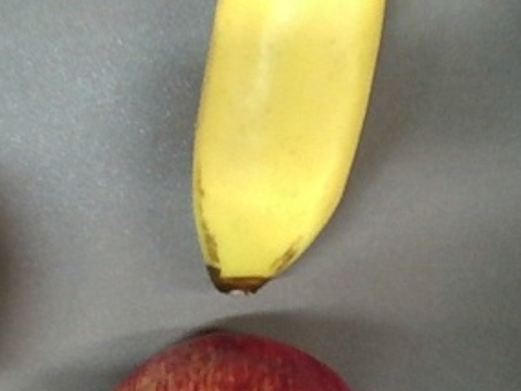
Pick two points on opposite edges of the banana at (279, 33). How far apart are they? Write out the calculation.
Actual size ≈ 3.5 cm
Endpoints: (213, 27), (379, 44)
Apparent size = √((379 - 213)² + (44 - 27)²) = 167 px
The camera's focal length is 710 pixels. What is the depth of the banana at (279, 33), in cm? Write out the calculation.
Depth = focal length × actual size / apparent size = 710 × 3.5 / 167 = 14.9 cm
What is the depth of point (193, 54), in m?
0.18
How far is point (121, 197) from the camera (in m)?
0.18
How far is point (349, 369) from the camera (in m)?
0.19
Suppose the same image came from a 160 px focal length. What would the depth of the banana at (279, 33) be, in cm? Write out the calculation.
Depth = focal length × actual size / apparent size = 160 × 3.5 / 167 = 3.4 cm
